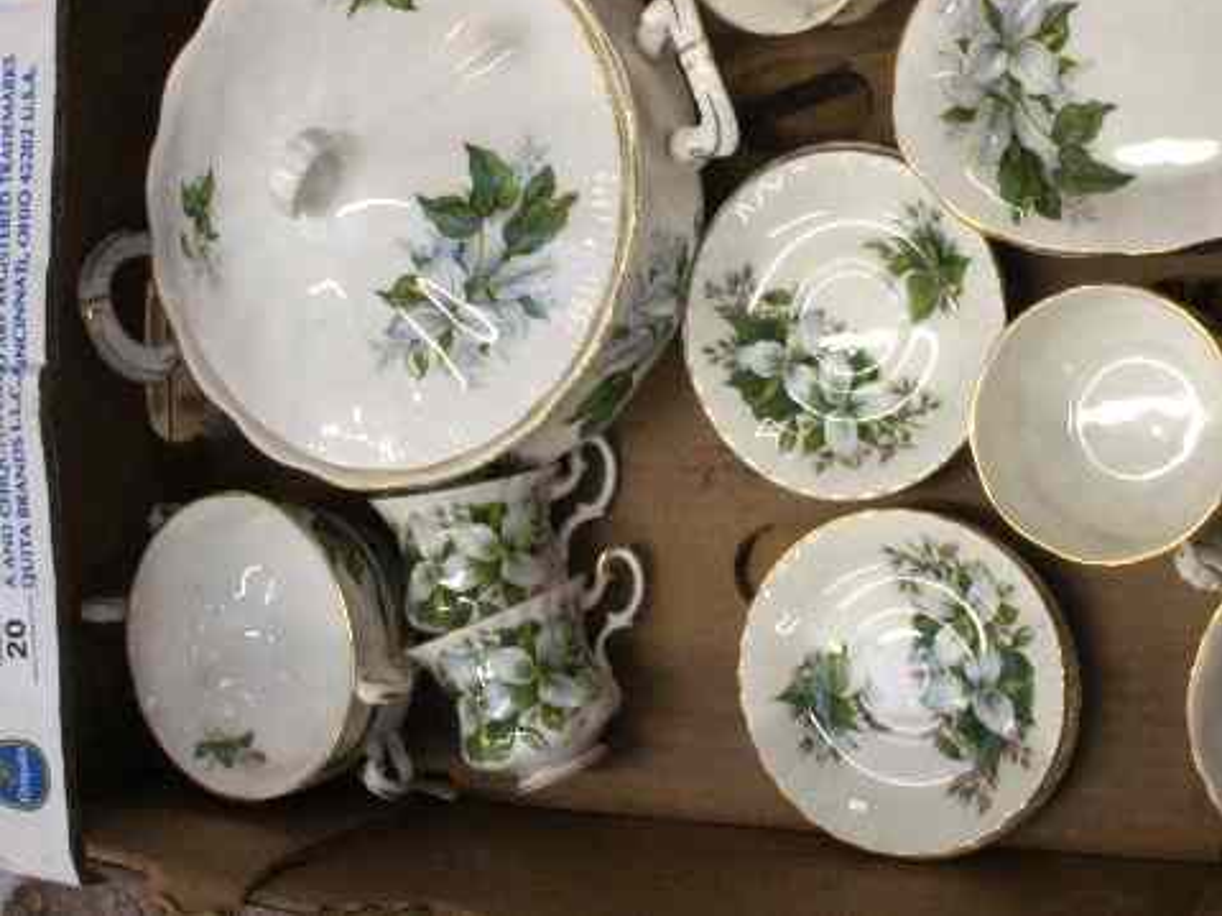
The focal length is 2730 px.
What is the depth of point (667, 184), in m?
1.03
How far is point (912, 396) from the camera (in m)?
1.06
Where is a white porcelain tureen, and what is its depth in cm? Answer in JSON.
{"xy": [424, 192], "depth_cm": 101.1}
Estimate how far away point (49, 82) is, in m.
1.09
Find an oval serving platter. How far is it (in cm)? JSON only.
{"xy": [1187, 26], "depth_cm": 99.1}
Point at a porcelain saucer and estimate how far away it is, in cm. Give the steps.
Position in the image: (840, 322)
Edges: (835, 146), (845, 498)
Apparent size = sqrt((845 - 835)^2 + (498 - 146)^2) = 352 px
True size ≈ 13.9 cm
Distance = focal length * true size / apparent size = 2730 * 13.9 / 352 = 107.8 cm
